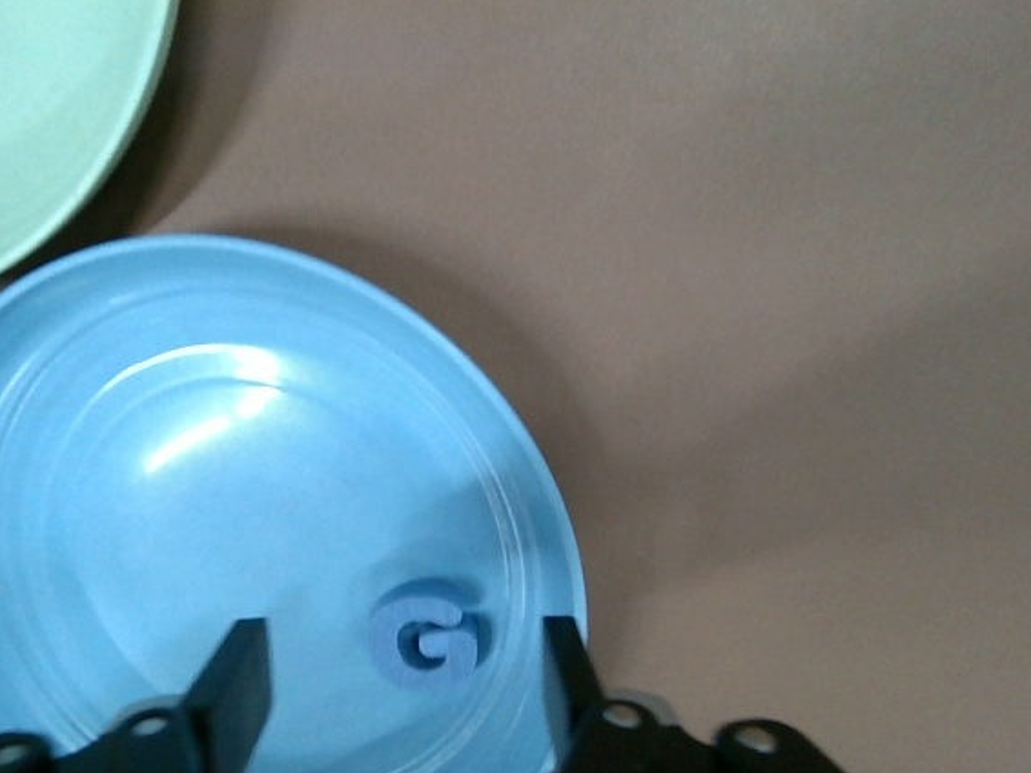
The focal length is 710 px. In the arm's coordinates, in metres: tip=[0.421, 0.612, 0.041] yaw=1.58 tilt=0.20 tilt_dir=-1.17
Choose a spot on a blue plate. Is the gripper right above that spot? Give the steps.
Blue plate: at (186, 434)
Going straight down, the gripper lands at: (432, 585)
Error right in the picture ≈ -0.075 m
Error up in the picture ≈ 0.037 m
Picture right, in the arm's axes = (cos(yaw), sin(yaw)) = (cos(1.58), sin(1.58)) = (-0.009, 1.000)
Picture up, in the arm's axes = (-sin(yaw), cos(yaw)) = (-1.000, -0.009)
Move = error right × picture right + error up × picture up = -0.075 × (-0.009, 1.000) + 0.037 × (-1.000, -0.009) = (-0.036, -0.075) m
Target = tip + move = (0.421, 0.612) + (-0.036, -0.075) = (0.385, 0.537) m
Distance to move = √((-0.036)² + (-0.075)²) = 0.083 m
Lined up (within 0.02 m)? 0.083 ≥ 0.02, so no
